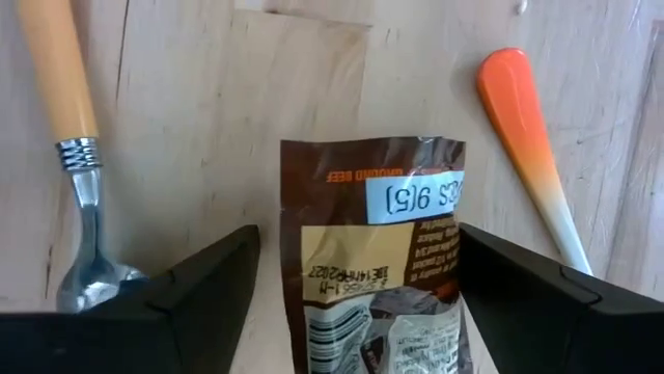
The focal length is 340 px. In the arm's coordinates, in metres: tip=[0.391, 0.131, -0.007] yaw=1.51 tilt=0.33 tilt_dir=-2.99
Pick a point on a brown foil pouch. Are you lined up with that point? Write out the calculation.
Brown foil pouch: at (376, 272)
Spot straight below the gripper: (363, 241)
Error right in the image ≈ 0.002 m
Error up in the image ≈ 0.001 m
Image right, in the arm's axes = (cos(yaw), sin(yaw)) = (cos(1.51), sin(1.51)) = (0.061, 0.998)
Image up, in the arm's axes = (-sin(yaw), cos(yaw)) = (-0.998, 0.061)
Move = error right × image right + error up × image up = 0.002 × (0.061, 0.998) + 0.001 × (-0.998, 0.061) = (-0.001, 0.002) m
New position = tip + move = (0.391, 0.131) + (-0.001, 0.002) = (0.390, 0.133) m
Length of the move = √((-0.001)² + 0.002²) = 0.002 m
Lined up (within 0.02 m)? 0.002 < 0.02, so yes
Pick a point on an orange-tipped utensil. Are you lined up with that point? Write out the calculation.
Orange-tipped utensil: at (527, 154)
Spot straight below the gripper: (363, 241)
Error right in the image ≈ 0.050 m
Error up in the image ≈ 0.028 m
Image right, in the arm's axes = (cos(yaw), sin(yaw)) = (cos(1.51), sin(1.51)) = (0.061, 0.998)
Image up, in the arm's axes = (-sin(yaw), cos(yaw)) = (-0.998, 0.061)
Move = error right × image right + error up × image up = 0.050 × (0.061, 0.998) + 0.028 × (-0.998, 0.061) = (-0.025, 0.052) m
New position = tip + move = (0.391, 0.131) + (-0.025, 0.052) = (0.366, 0.183) m
Length of the move = √((-0.025)² + 0.052²) = 0.058 m
Lined up (within 0.02 m)? 0.058 ≥ 0.02, so no
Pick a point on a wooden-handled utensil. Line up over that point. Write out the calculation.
Wooden-handled utensil: at (57, 72)
Spot straight below the gripper: (363, 241)
Error right in the image ≈ -0.089 m
Error up in the image ≈ 0.052 m
Image right, in the arm's axes = (cos(yaw), sin(yaw)) = (cos(1.51), sin(1.51)) = (0.061, 0.998)
Image up, in the arm's axes = (-sin(yaw), cos(yaw)) = (-0.998, 0.061)
Move = error right × image right + error up × image up = -0.089 × (0.061, 0.998) + 0.052 × (-0.998, 0.061) = (-0.057, -0.086) m
New position = tip + move = (0.391, 0.131) + (-0.057, -0.086) = (0.334, 0.045) m
Length of the move = √((-0.057)² + (-0.086)²) = 0.103 m
Lined up before the move (within 0.02 m)? 0.103 ≥ 0.02, so no
